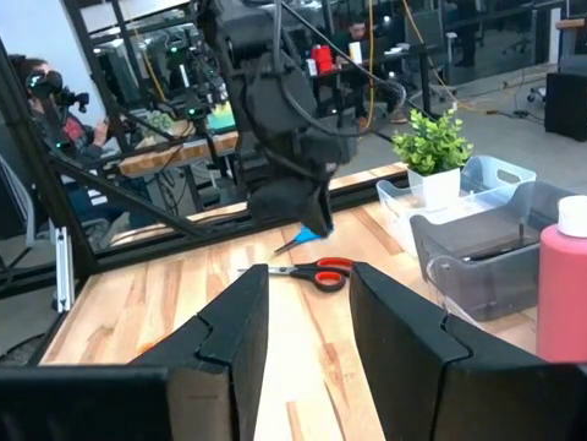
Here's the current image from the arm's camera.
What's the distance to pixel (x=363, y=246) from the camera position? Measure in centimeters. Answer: 64.8 cm or so.
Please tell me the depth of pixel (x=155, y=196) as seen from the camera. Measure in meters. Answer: 1.901 m, roughly.
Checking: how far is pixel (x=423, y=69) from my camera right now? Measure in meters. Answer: I'd say 4.524 m.
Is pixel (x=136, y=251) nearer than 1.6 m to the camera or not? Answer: Yes
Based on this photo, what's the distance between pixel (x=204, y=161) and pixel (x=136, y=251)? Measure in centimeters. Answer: ~104.7 cm
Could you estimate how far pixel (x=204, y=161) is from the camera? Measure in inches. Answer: 69.7 in or so.
